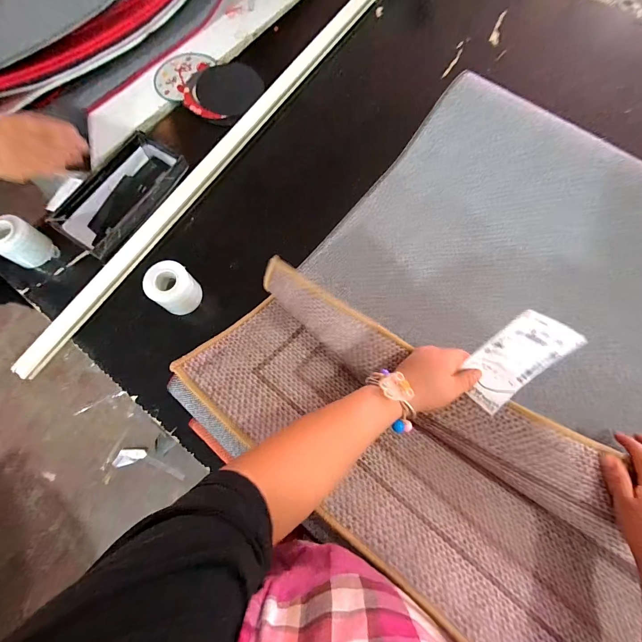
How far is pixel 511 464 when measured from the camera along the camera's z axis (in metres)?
0.39

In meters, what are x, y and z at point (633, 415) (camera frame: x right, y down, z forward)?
(0.414, 0.125, 0.440)

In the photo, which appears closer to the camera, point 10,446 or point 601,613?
point 601,613

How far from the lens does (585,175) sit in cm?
47.9

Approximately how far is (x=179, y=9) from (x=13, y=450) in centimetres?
146.1

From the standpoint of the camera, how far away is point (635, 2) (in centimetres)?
117.4

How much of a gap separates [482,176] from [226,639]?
0.60m

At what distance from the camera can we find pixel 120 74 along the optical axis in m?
0.70

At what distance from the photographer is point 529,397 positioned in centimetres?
45.2

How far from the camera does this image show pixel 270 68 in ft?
2.25

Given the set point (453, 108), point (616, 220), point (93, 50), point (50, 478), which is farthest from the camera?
point (50, 478)

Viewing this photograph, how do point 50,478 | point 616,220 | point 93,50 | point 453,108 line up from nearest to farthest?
point 616,220
point 453,108
point 93,50
point 50,478

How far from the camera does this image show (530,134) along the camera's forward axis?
511 mm

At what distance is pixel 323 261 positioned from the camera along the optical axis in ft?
1.71

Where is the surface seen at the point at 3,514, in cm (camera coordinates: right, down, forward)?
(-109.2, 66.8, 114.4)

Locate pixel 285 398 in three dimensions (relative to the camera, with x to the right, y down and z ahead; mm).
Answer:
(-44, 97, 417)

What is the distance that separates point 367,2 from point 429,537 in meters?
0.98

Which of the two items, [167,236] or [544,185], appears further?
[167,236]

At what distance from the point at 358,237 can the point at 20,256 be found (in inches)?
21.73

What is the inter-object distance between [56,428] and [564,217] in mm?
1604

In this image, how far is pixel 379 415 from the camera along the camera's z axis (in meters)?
0.34

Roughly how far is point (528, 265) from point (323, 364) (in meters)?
0.34

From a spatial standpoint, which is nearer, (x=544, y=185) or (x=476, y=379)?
(x=476, y=379)
